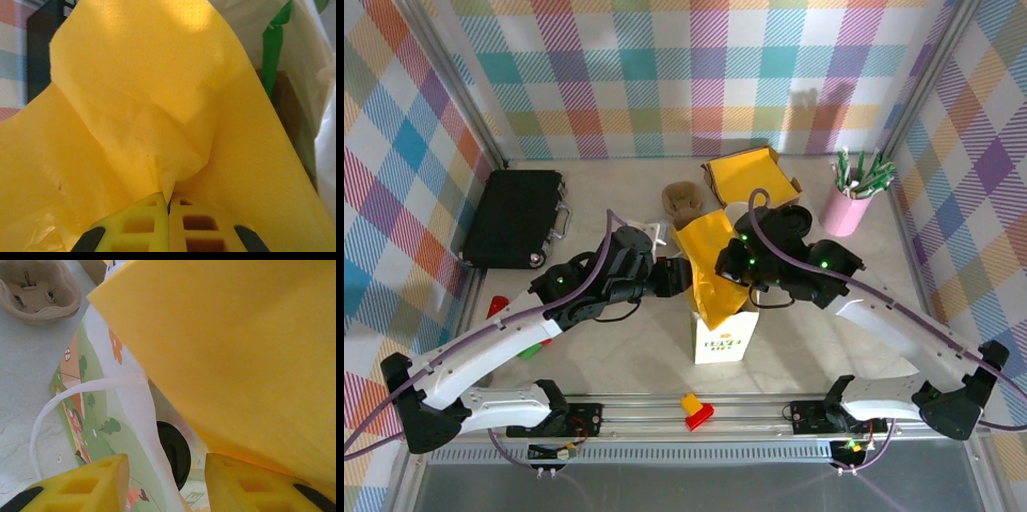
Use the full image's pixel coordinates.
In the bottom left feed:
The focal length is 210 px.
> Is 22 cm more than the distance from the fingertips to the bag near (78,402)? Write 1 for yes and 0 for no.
1
